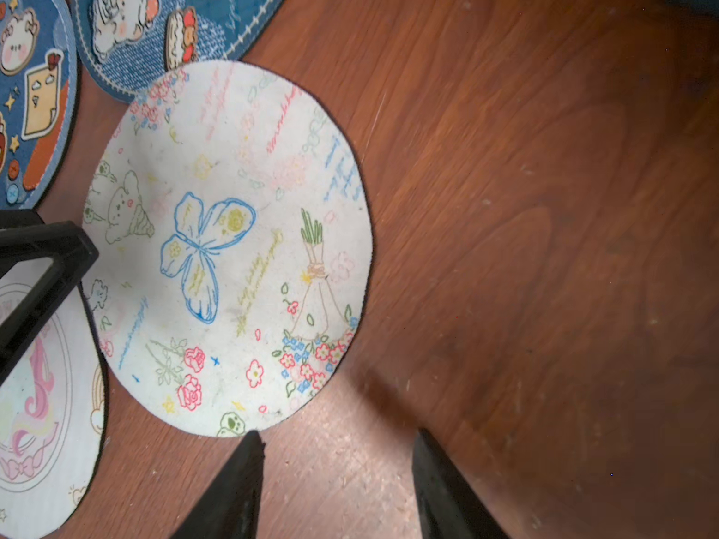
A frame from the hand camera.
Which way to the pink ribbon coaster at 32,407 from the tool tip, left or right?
left

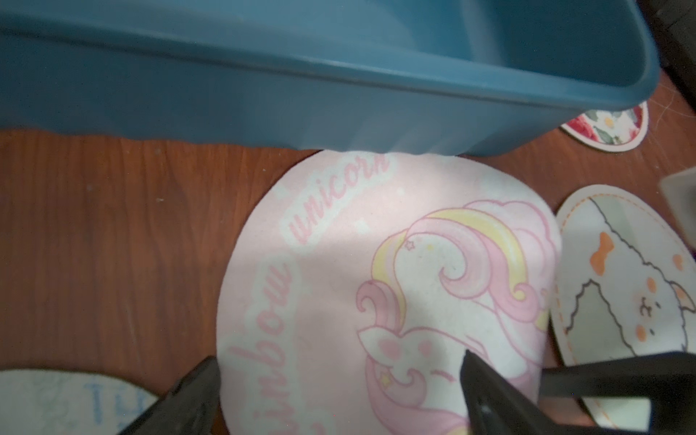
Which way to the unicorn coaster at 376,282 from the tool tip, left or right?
right

